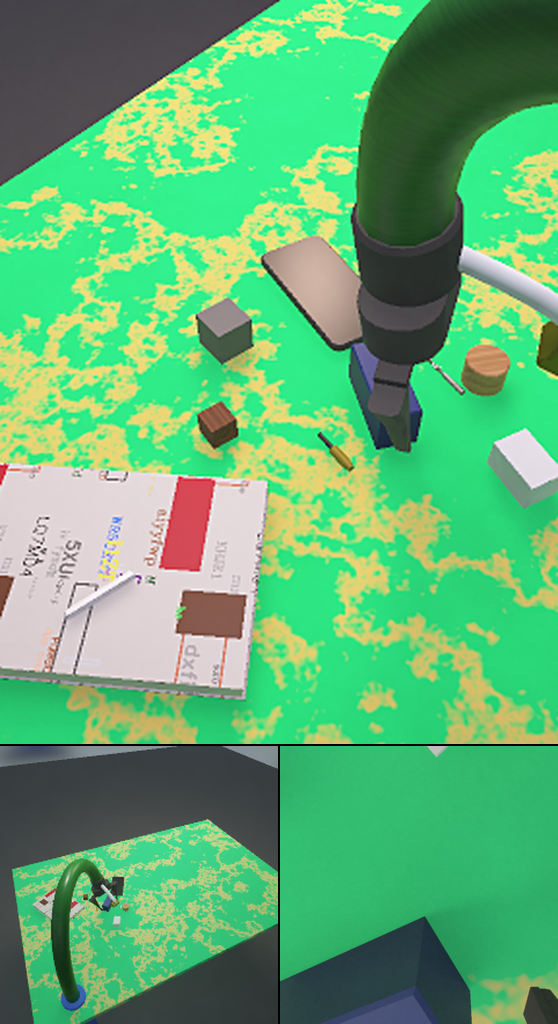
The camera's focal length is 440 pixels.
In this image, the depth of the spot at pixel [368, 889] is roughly 5.8 inches.
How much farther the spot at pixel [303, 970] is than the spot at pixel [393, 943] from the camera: 0.8 inches.
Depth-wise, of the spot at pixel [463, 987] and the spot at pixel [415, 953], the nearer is the spot at pixel [415, 953].
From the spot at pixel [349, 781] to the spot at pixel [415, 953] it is 2.2 inches.
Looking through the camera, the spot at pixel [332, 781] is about 5.2 inches away.
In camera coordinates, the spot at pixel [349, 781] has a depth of 5.2 inches.
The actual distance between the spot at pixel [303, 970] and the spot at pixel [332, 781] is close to 2.8 inches.
